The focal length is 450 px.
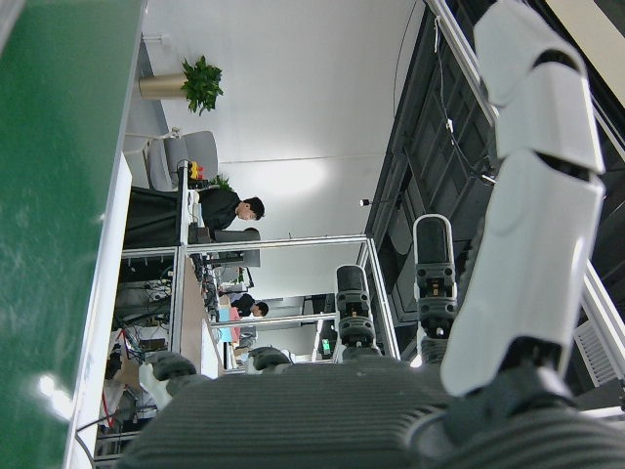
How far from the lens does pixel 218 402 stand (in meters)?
0.105

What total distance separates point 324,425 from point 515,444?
0.127 ft

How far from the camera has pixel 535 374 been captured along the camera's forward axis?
0.094 metres

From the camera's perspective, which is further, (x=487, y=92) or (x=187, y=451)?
(x=487, y=92)

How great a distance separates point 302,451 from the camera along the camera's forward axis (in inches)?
3.73

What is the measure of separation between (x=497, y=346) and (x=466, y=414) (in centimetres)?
1.7

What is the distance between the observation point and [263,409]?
0.340 ft

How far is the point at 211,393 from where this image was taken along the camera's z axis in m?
0.108

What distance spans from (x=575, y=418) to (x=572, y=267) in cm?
3.2

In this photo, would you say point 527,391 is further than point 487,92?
No

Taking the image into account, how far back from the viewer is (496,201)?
0.129m

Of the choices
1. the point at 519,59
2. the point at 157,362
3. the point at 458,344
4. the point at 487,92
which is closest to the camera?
the point at 458,344

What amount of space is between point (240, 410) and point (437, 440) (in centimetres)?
4.4

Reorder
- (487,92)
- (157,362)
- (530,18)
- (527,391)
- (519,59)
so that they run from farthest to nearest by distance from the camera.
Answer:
1. (157,362)
2. (487,92)
3. (519,59)
4. (530,18)
5. (527,391)

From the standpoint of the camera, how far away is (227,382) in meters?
0.113

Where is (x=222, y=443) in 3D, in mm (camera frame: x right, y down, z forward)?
(-19, 44, 96)

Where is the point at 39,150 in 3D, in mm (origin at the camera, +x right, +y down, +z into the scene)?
(-232, -74, 382)

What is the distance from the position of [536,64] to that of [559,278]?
9.0 centimetres

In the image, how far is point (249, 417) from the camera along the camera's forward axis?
101mm

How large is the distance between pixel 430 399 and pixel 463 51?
1.152 m

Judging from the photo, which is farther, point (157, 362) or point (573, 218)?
point (157, 362)

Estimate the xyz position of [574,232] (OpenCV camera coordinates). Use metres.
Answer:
(0.058, -0.001, 0.101)

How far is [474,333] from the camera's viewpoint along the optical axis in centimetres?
10.9
